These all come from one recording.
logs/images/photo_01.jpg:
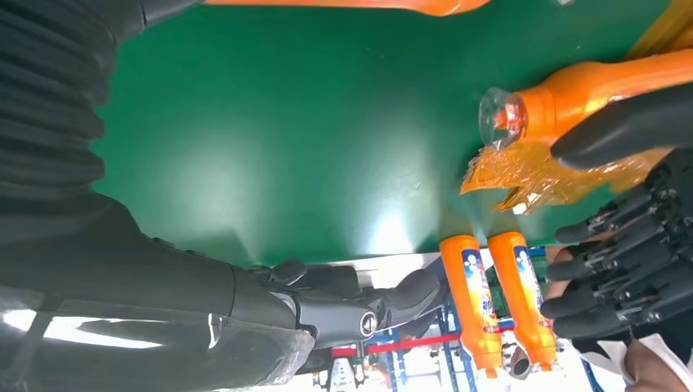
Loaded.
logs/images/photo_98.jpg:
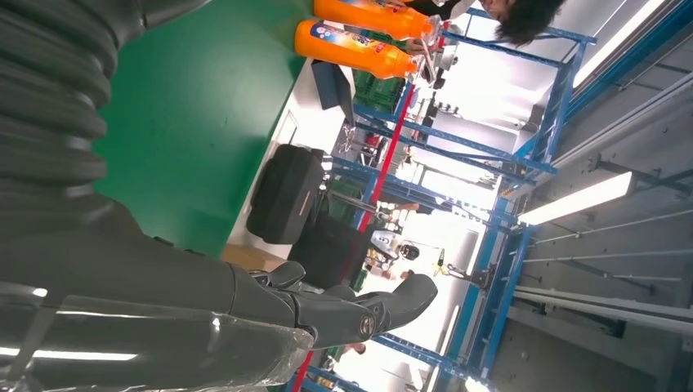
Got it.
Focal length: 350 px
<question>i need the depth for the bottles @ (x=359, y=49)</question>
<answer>75.1 cm</answer>
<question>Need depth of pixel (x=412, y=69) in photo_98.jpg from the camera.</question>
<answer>75.4 cm</answer>
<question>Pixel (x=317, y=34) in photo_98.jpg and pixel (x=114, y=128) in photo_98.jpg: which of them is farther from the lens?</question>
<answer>pixel (x=317, y=34) in photo_98.jpg</answer>
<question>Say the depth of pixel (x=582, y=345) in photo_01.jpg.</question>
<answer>115.1 cm</answer>
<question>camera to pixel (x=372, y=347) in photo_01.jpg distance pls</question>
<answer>251.9 cm</answer>
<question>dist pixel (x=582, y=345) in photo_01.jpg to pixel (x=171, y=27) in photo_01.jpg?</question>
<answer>141.3 cm</answer>
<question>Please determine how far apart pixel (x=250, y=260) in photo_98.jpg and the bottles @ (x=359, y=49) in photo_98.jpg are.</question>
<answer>52.8 cm</answer>
